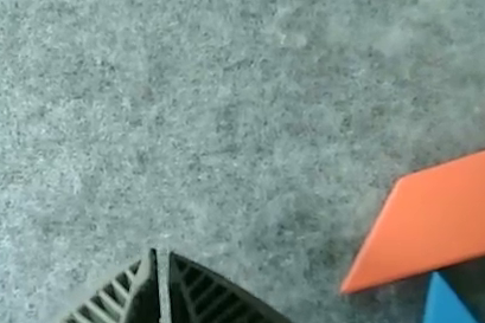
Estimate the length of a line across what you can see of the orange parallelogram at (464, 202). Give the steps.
Actual size ≈ 2.5 cm
Edges: (451, 161), (481, 257)
Apparent size = √((481 - 451)² + (257 - 161)²) = 101 px
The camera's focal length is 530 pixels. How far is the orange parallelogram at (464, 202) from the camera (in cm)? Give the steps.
Depth = focal length · actual size / apparent size = 530 · 2.5 / 101 = 13.1 cm
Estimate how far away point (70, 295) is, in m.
0.176
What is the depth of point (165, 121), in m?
0.179
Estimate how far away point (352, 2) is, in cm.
16.8
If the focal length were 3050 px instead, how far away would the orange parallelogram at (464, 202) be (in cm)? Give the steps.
Depth = focal length · actual size / apparent size = 3050 · 2.5 / 101 = 75.5 cm
